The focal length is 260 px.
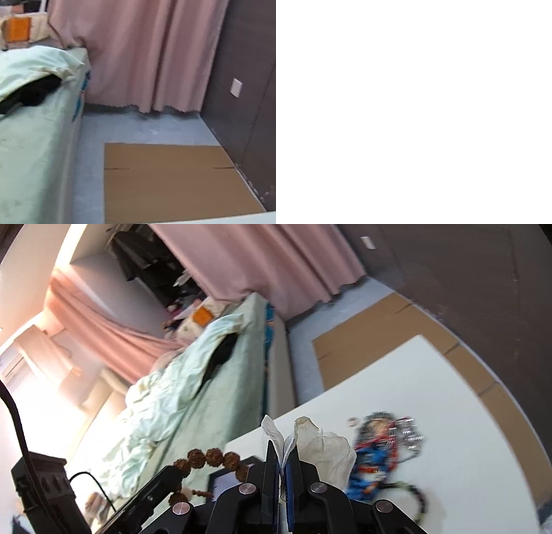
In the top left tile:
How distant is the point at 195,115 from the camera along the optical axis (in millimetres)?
1928

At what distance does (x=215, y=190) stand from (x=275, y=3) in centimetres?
97.6

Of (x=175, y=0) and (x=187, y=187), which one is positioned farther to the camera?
(x=175, y=0)

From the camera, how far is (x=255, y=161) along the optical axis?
1138 mm

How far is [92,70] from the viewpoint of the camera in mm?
1668

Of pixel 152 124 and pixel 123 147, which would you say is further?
pixel 152 124

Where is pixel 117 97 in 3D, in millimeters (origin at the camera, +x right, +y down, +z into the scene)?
(-140, -102, 1761)

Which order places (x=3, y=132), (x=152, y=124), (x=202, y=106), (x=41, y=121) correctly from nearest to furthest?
1. (x=3, y=132)
2. (x=41, y=121)
3. (x=152, y=124)
4. (x=202, y=106)

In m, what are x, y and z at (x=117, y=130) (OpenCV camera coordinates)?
(-0.123, 0.107, 1.603)

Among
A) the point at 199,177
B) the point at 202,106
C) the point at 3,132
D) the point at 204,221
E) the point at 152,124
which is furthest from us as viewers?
the point at 202,106

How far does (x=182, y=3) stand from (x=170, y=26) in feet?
0.528

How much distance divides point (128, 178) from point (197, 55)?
3.000 feet

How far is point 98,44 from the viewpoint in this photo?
1594mm

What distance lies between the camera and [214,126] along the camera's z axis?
1.643 m

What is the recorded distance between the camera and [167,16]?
153.7 cm

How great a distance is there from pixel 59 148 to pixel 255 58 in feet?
3.466

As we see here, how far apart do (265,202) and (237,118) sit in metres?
0.505

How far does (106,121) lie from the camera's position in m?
1.711

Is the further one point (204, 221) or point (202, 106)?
point (202, 106)

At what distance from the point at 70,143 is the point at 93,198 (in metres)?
0.274

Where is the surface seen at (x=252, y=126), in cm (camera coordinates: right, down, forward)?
(55.1, 6.0, 120.0)

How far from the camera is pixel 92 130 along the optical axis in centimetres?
157.2

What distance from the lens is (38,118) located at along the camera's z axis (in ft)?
2.152
